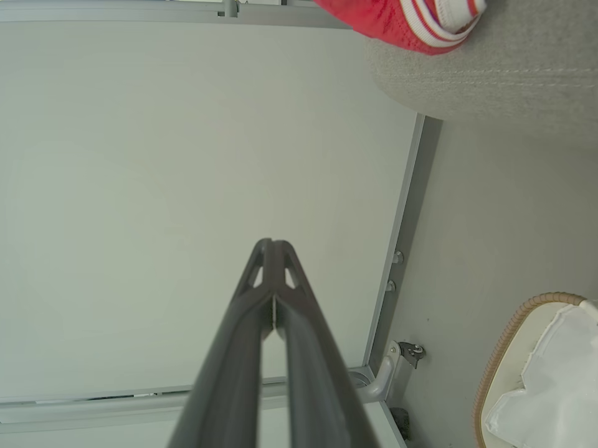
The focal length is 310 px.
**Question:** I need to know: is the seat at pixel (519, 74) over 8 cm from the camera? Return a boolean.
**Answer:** true

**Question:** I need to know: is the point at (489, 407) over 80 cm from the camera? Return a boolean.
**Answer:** false

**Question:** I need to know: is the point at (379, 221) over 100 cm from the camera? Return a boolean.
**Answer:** false

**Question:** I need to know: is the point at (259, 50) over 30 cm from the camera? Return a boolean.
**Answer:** true

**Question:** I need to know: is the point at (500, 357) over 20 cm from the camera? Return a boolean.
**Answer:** true

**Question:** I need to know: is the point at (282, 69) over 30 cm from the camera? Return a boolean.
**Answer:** true

